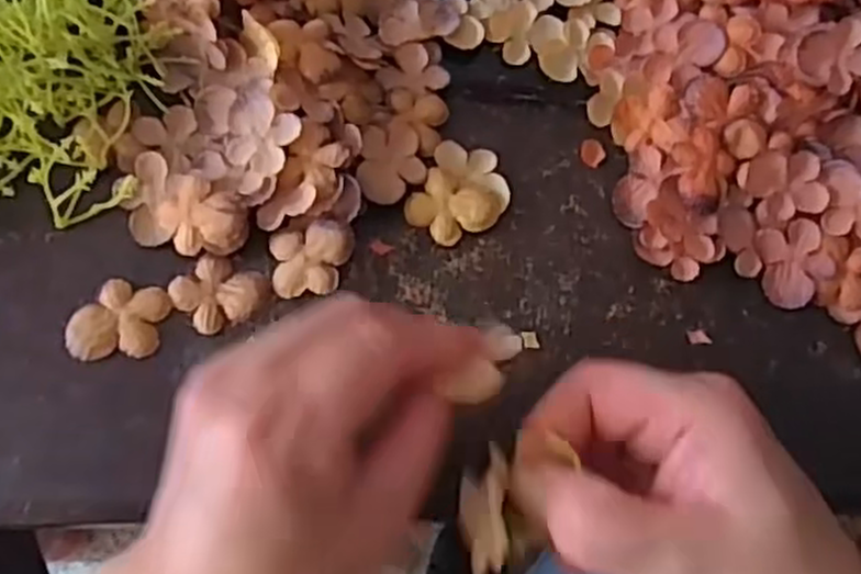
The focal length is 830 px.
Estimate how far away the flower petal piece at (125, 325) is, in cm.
32.6
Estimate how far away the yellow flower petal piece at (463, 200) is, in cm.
36.4
